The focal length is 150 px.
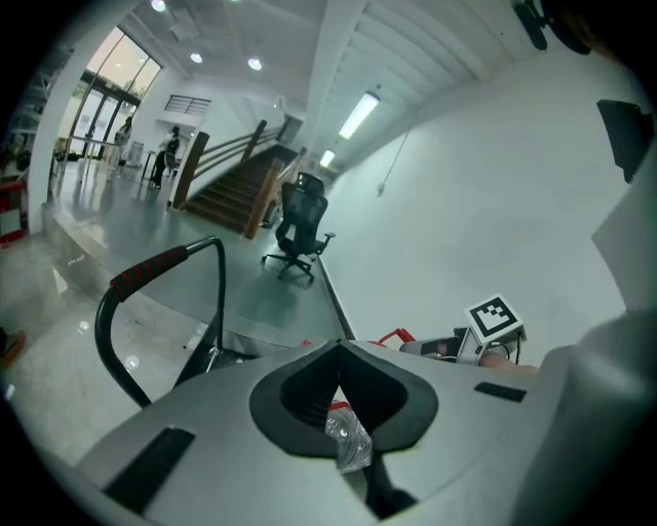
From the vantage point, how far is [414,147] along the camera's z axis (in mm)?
1250

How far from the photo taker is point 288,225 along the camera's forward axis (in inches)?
58.93

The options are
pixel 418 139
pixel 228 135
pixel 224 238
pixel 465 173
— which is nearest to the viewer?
pixel 465 173

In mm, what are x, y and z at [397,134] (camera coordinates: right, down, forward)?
(875, -1763, 1672)

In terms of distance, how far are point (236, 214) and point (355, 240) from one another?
77.51 inches

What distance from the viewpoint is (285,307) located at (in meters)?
1.216

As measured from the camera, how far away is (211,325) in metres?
0.472

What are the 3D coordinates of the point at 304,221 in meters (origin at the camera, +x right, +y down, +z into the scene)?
(-0.270, -0.404, 1.435)

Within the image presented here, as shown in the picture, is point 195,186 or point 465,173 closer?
point 465,173

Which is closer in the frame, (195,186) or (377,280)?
(377,280)

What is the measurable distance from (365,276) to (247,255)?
135.7 centimetres

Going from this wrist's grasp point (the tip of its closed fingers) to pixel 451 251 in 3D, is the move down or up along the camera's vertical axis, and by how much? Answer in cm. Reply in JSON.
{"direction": "up", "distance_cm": 12.0}

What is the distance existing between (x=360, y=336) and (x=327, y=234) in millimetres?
1127

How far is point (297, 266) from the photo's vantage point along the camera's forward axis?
2054 millimetres

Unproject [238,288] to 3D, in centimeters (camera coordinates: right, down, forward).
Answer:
(-75.5, 19.2, 113.9)

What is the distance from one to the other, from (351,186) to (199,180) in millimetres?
2687

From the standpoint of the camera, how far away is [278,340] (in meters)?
0.854

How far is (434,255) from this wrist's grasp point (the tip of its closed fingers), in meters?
0.875

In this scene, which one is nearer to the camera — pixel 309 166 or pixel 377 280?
pixel 377 280

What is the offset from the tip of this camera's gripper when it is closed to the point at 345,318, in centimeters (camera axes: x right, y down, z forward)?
(9.9, 42.0, 119.9)

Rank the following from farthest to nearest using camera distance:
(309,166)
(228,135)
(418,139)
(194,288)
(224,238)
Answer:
1. (309,166)
2. (228,135)
3. (224,238)
4. (418,139)
5. (194,288)

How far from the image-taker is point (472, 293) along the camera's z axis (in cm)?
53.0

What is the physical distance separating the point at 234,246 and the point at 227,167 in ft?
7.628

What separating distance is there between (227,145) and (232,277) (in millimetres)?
2941

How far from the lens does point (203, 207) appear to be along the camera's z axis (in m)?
2.046

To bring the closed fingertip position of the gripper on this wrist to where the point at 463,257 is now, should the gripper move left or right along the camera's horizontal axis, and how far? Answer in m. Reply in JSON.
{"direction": "right", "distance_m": 0.612}

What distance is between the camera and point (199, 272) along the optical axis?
1035 millimetres
